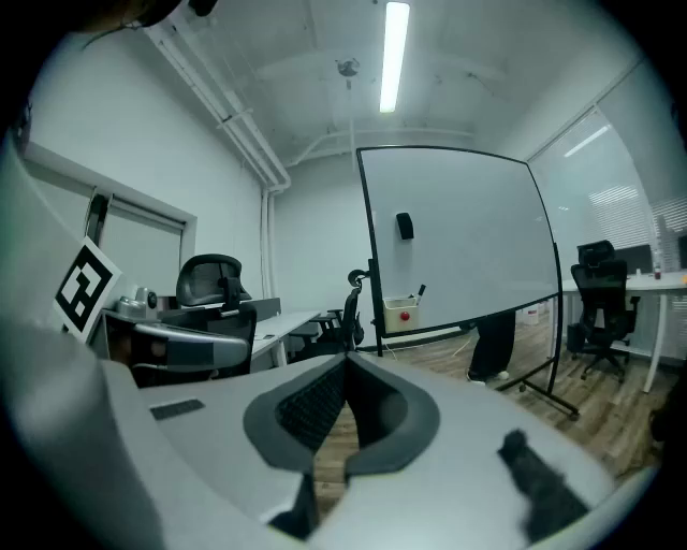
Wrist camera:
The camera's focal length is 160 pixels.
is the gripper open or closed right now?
the gripper is open, with a gap between its fingers.
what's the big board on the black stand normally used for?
writing and drawing with markers
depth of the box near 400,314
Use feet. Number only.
1.7
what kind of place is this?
it's an office room with white walls and a wood-look floor.
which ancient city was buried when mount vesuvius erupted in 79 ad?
pompeii was buried by the eruption, along with nearby towns like herculaneum.
